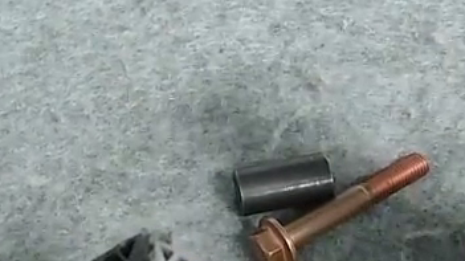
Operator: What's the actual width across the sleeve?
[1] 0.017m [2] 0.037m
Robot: 1
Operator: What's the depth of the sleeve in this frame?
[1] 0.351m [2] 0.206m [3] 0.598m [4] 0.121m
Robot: 2
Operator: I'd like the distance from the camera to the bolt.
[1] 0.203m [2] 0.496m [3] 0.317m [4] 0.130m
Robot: 1
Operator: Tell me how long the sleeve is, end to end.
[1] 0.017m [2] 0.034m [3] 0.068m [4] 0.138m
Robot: 2
